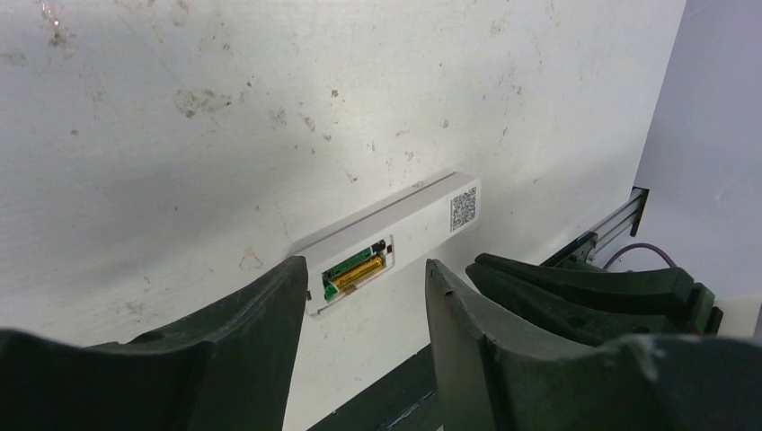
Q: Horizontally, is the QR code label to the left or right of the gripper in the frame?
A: right
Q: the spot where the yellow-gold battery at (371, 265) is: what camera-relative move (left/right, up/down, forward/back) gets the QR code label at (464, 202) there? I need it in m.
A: left by 0.06 metres; down by 0.04 metres; back by 0.04 metres
